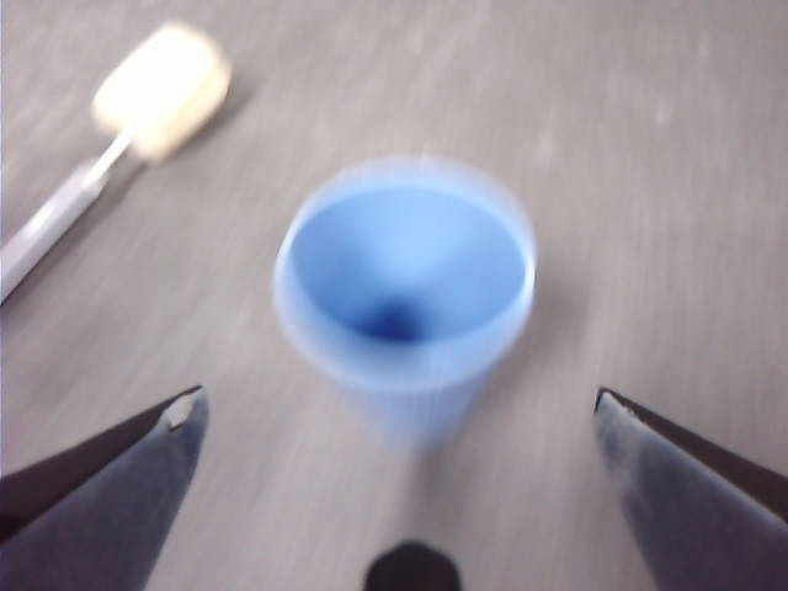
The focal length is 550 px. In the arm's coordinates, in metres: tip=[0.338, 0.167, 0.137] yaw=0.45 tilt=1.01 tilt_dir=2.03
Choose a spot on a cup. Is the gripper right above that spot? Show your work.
Cup: pixel (406, 270)
Spot straight below the gripper: (404, 529)
Offset right in the image ≈ 0.001 m
Offset up in the image ≈ 0.083 m
Image right, in the arm's axes = (cos(yaw), sin(yaw)) = (cos(0.45), sin(0.45)) = (0.900, 0.435)
Image up, in the arm's axes = (-sin(yaw), cos(yaw)) = (-0.435, 0.900)
Move = offset right × image right + offset up × image up = 0.001 × (0.900, 0.435) + 0.083 × (-0.435, 0.900) = (-0.035, 0.075) m
New position = tip + move = (0.338, 0.167) + (-0.035, 0.075) = (0.303, 0.242) m
Length of the move = √((-0.035)² + 0.075²) = 0.083 m
Lined up (within 0.02 m)? 0.083 ≥ 0.02, so no
